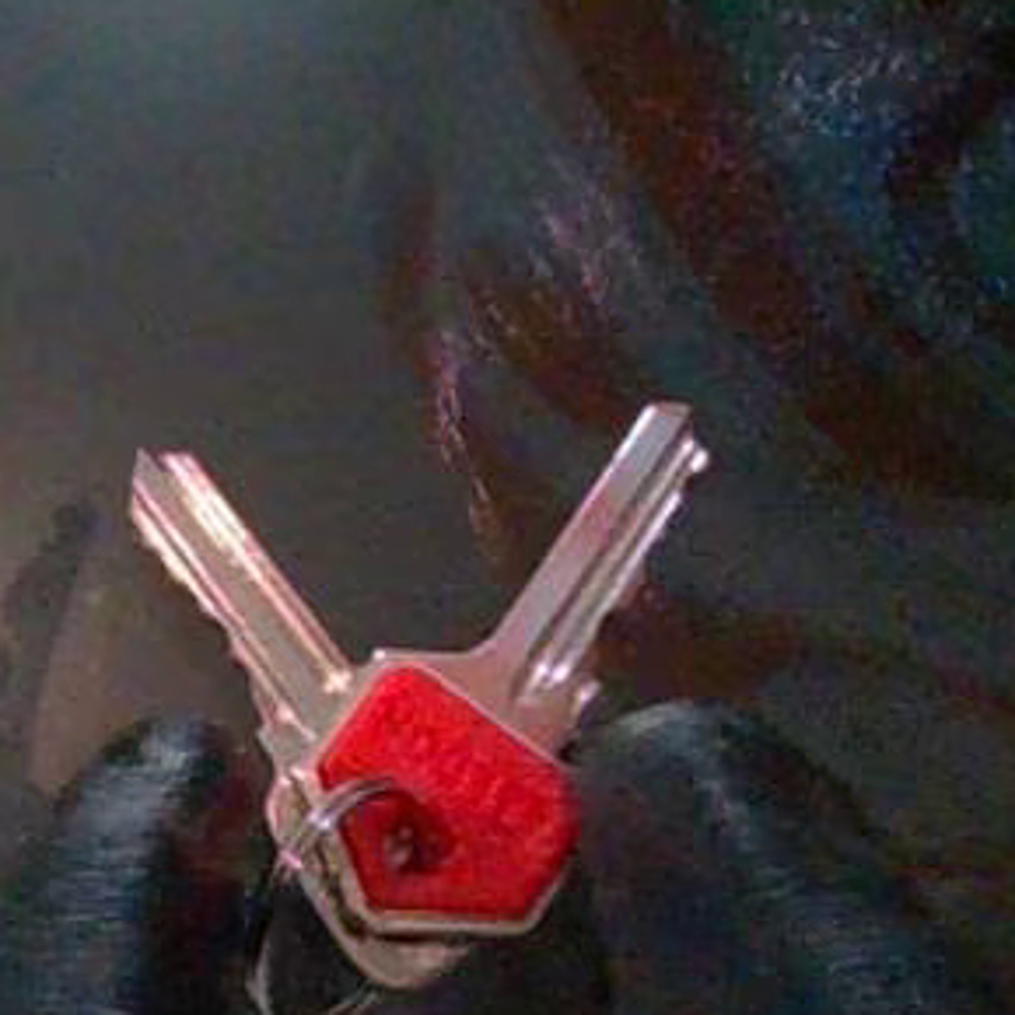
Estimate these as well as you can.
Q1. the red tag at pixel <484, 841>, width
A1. 1.8cm

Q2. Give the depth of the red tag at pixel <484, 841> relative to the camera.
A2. 10.0cm

